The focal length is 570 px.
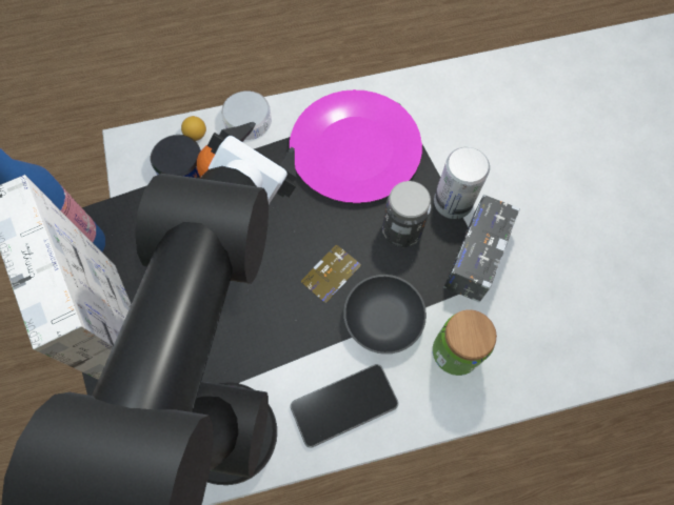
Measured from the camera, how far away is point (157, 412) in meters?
0.419

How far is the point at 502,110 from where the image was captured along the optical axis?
40.62 inches

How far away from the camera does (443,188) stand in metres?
0.885

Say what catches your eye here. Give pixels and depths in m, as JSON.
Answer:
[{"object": "box", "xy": [481, 248], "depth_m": 0.851}, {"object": "can", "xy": [461, 182], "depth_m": 0.838}, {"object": "bowl", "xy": [384, 314], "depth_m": 0.881}, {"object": "card", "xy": [331, 274], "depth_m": 0.910}]

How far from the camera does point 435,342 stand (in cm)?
83.4

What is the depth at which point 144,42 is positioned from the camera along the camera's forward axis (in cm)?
224.5

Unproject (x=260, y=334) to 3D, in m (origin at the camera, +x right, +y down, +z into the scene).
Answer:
(-0.117, 0.125, 0.873)

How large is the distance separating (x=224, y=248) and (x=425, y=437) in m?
0.438

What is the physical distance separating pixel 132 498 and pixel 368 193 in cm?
66.1

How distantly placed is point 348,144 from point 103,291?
1.559 feet

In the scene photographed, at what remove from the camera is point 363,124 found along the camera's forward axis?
1015mm

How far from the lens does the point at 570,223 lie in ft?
3.101

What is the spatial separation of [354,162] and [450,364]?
385 millimetres

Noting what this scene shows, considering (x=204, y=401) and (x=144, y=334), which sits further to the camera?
(x=204, y=401)

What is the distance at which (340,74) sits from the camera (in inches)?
86.02

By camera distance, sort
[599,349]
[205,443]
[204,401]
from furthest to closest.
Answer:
[599,349]
[204,401]
[205,443]

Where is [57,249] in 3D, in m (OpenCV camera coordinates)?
(-0.310, -0.003, 0.633)

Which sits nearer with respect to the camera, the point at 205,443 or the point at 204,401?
the point at 205,443
